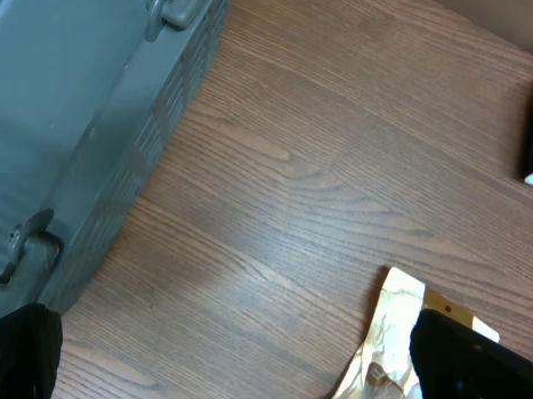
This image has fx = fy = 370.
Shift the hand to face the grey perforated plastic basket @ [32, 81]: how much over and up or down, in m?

left: 0.219, up: 0.007

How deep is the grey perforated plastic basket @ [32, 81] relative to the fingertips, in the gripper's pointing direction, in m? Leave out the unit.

0.343

